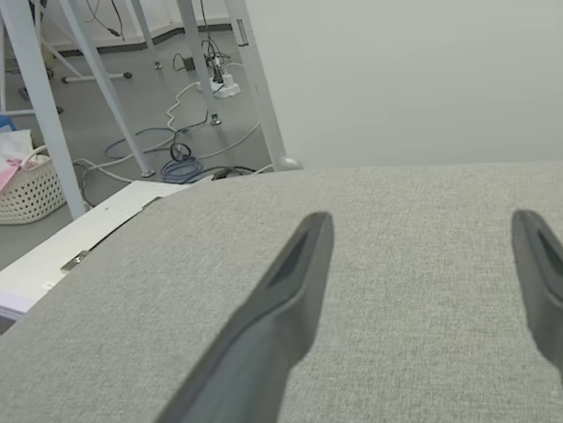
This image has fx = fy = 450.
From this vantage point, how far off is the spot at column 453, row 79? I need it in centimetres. 56.4 cm.
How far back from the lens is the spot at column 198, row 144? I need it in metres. That's 1.586 m.
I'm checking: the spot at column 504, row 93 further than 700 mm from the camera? no
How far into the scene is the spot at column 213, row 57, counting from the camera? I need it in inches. Looks like 88.8 in.
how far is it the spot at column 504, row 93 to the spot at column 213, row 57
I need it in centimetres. Best guess: 190.0 cm.
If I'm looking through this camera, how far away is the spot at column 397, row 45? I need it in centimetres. That's 56.7 cm.
